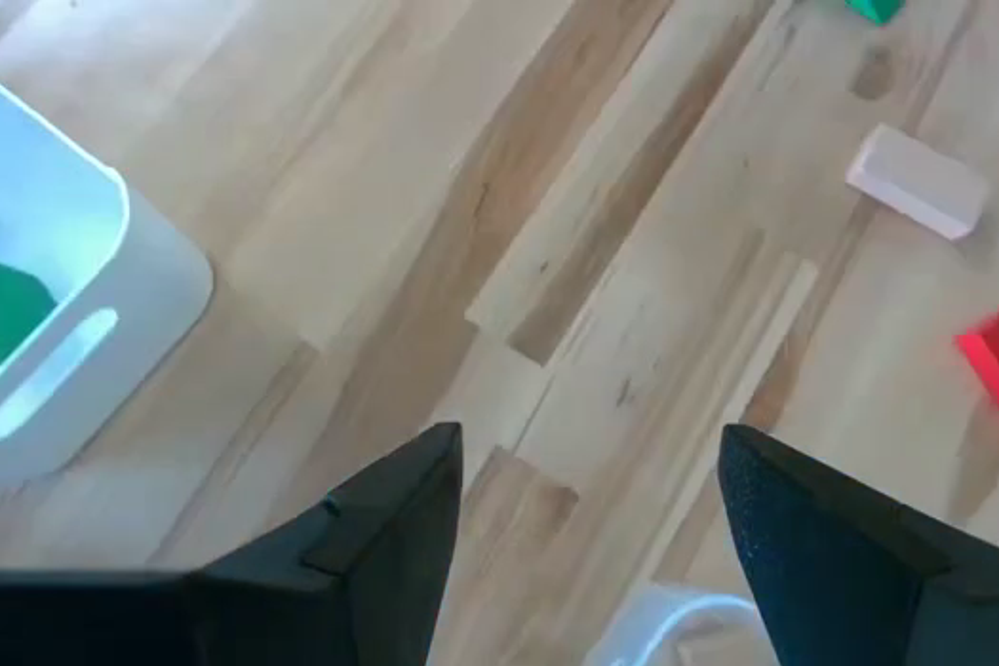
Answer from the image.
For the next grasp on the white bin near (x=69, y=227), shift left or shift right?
left
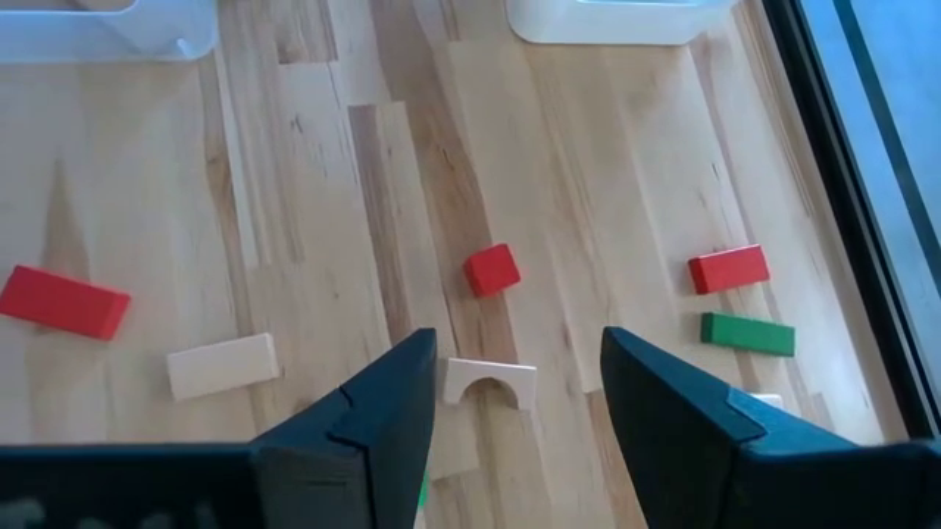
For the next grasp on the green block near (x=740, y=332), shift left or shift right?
right
